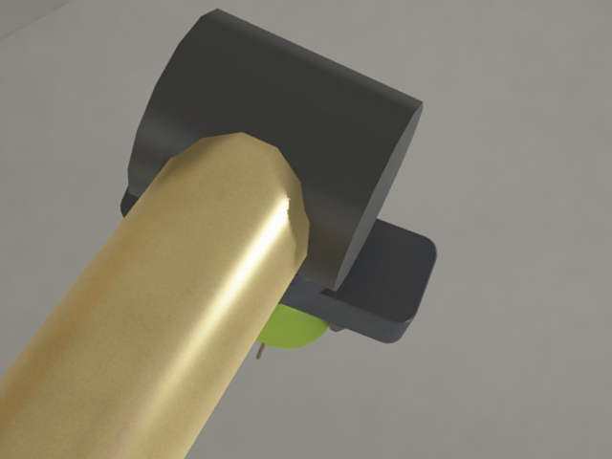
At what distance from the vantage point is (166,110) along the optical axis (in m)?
0.39

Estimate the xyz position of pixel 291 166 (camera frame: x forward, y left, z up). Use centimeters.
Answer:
(38.0, 0.5, 2.0)

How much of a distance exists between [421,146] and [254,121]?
1.66 meters

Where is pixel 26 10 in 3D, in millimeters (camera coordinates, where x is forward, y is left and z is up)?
(2067, 490, 383)

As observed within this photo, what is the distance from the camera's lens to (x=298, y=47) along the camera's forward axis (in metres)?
0.41

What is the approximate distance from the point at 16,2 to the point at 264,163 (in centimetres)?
180.8

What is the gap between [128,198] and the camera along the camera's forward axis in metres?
0.53

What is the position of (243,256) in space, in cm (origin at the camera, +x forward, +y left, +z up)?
(35.6, 1.9, -0.8)

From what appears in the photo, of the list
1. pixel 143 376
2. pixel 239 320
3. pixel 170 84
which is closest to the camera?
pixel 143 376

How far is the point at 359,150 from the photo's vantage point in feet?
1.24

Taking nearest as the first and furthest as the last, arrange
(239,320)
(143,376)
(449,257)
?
(143,376) → (239,320) → (449,257)

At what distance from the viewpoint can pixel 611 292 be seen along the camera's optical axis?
6.405 ft

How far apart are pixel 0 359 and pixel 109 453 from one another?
65.77 inches

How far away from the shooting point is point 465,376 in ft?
6.27

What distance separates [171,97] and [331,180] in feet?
0.19

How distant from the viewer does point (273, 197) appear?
37.1 centimetres

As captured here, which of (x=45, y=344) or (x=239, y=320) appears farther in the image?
(x=239, y=320)

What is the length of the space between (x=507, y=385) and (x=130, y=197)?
1.46 m

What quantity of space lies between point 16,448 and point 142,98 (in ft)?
5.82

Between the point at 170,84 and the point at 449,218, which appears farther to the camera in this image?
the point at 449,218

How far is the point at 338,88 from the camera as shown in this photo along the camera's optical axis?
1.281 feet

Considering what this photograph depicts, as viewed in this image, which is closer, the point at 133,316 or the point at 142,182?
the point at 133,316

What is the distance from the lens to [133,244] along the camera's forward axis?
1.151 ft
